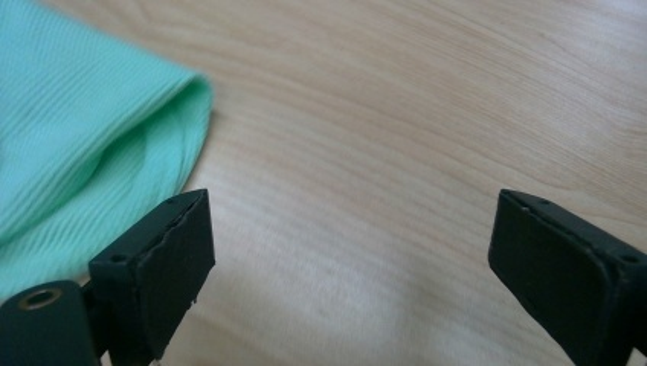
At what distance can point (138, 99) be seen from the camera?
0.410 feet

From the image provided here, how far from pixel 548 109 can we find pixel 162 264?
176mm

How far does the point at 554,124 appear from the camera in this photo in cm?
15.4

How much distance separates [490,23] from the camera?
18.3cm

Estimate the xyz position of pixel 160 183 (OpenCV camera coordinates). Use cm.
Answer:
(-6.2, 0.0, 12.7)

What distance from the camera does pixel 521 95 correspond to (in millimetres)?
161

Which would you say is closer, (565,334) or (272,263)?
(565,334)

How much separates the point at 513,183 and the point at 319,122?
0.087m

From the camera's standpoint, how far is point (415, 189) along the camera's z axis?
0.443ft

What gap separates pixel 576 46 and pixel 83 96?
9.47 inches

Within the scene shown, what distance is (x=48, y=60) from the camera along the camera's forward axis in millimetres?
136

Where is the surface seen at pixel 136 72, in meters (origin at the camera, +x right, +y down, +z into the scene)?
(-0.074, -0.045, 0.132)

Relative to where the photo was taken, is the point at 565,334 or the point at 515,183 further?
the point at 515,183

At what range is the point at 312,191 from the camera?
0.132 m

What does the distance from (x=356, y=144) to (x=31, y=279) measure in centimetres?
12.5

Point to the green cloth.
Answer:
(84, 144)

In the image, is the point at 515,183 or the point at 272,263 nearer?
the point at 272,263

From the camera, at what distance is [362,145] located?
0.143 meters
